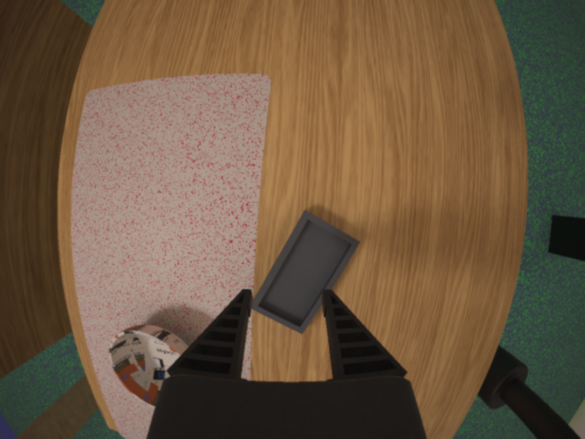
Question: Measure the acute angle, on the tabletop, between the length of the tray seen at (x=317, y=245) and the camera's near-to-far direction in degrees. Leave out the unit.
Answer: 31

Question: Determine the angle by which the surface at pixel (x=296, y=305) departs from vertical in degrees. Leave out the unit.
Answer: 90

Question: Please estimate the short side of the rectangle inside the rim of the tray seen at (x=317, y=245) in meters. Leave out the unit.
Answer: 0.045

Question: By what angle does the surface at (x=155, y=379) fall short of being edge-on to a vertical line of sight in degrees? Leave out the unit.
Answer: 43

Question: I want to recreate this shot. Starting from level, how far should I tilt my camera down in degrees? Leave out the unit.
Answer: 86

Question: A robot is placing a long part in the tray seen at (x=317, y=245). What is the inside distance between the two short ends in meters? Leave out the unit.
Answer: 0.091

